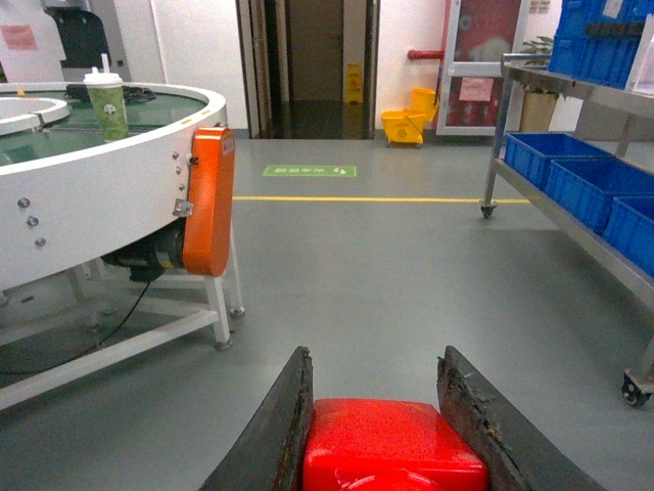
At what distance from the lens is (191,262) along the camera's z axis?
1.194 meters

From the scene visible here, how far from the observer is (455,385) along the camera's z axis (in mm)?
82

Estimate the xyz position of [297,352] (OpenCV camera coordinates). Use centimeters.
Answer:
(-0.8, 2.2, 9.3)

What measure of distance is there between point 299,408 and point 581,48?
2.321m

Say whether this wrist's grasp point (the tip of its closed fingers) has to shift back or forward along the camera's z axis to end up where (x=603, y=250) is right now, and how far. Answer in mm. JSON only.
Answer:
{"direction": "forward", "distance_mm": 1374}

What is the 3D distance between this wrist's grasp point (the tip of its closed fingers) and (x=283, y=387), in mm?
31

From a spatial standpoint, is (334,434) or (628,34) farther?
(628,34)

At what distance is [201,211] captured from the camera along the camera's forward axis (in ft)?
3.901

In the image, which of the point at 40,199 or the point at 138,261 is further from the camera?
the point at 138,261

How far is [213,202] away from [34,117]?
0.691 meters

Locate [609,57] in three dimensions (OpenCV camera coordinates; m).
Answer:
(1.128, -0.806, 1.661)

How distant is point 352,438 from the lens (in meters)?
0.078

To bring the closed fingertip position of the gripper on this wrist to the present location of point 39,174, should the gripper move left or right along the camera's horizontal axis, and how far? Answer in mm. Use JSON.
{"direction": "left", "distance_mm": 613}

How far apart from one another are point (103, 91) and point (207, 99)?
68.8 centimetres

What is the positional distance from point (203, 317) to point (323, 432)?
1501mm

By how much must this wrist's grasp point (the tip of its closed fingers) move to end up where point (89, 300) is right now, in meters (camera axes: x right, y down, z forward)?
(-0.959, 0.152, 1.502)

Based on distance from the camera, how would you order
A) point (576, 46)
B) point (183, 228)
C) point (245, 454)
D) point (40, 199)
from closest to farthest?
point (245, 454) < point (40, 199) < point (183, 228) < point (576, 46)

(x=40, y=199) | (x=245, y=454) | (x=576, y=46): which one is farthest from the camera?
(x=576, y=46)

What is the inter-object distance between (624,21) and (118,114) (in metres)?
1.857

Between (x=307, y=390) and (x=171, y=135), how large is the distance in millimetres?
1160

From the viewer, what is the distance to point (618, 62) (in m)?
1.604

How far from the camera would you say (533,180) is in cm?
204.0

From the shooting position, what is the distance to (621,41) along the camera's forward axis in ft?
5.209

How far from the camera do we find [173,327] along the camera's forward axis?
1436mm

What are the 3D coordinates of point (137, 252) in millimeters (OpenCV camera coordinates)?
(-584, -10, 1230)

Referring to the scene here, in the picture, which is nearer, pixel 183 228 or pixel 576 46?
pixel 183 228

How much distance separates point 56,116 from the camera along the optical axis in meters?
1.417
